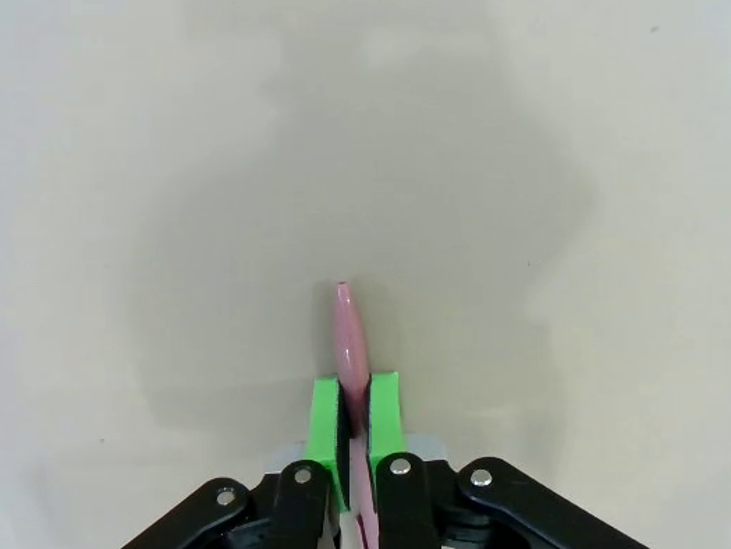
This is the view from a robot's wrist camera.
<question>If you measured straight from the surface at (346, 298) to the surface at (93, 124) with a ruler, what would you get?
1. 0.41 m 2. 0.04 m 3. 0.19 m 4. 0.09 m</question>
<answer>4. 0.09 m</answer>
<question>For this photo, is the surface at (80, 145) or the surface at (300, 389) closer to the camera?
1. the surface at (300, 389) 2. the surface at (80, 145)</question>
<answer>2. the surface at (80, 145)</answer>
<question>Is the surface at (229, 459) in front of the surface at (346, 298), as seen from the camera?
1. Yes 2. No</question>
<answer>2. No</answer>
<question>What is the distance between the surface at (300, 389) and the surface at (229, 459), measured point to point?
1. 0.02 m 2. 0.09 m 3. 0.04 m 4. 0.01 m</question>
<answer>3. 0.04 m</answer>
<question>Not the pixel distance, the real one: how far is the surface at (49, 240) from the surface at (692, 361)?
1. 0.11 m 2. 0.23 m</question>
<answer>2. 0.23 m</answer>
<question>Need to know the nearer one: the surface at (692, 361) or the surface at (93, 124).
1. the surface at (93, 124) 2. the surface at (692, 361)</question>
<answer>1. the surface at (93, 124)</answer>
